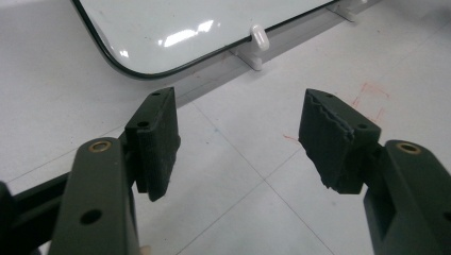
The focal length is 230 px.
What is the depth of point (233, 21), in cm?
18.6
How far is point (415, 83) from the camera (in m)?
0.239
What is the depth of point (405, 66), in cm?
25.4
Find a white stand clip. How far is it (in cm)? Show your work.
Pixel: (246, 51)
Edge pixels: (245, 62), (266, 35)
Apparent size = √((266 - 245)² + (62 - 35)²) = 34 px
Real size ≈ 3.2 cm
Depth = focal length × real size / apparent size = 230 × 3.2 / 34 = 21.6 cm
